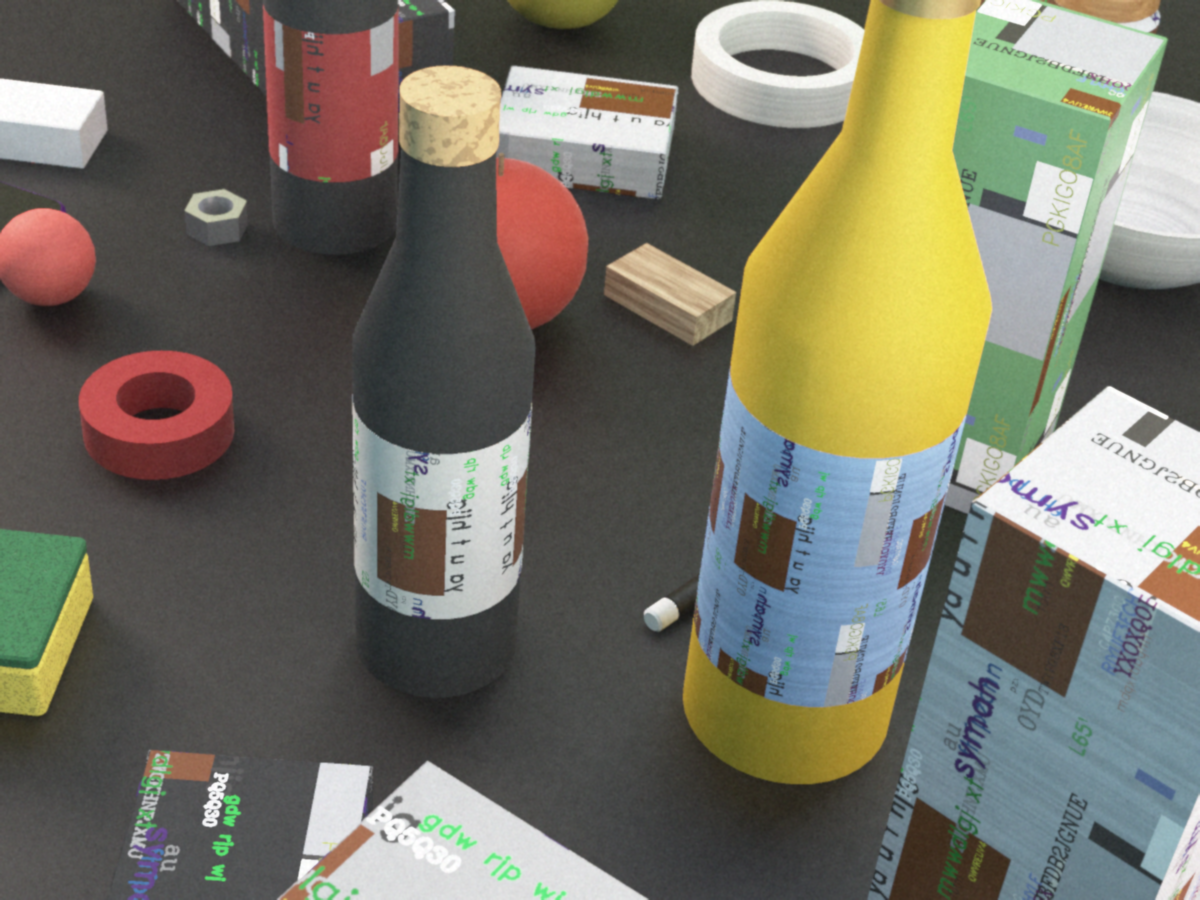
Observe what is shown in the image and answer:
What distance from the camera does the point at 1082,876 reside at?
501 millimetres

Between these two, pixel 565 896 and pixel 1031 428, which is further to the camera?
pixel 1031 428

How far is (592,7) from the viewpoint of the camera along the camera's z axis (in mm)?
1065

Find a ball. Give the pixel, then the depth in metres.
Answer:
[46, 257], 0.827 metres

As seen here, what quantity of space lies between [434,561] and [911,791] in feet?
0.63

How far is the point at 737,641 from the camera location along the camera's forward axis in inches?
25.26

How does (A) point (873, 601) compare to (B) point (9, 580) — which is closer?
(A) point (873, 601)

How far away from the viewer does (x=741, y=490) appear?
608 mm

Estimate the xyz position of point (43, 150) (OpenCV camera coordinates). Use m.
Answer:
(-0.274, -0.148, 0.940)

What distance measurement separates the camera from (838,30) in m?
1.07

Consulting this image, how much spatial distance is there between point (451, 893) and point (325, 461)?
377 millimetres

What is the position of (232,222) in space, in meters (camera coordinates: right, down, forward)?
(-0.173, -0.107, 0.898)

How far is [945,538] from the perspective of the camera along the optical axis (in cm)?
77.9

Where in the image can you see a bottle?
(442,409)

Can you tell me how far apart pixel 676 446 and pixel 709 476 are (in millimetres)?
23

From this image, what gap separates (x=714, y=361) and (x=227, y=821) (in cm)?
34.4

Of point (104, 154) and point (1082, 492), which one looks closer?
point (1082, 492)

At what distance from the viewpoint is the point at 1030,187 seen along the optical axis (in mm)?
694

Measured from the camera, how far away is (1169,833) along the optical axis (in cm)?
47.3
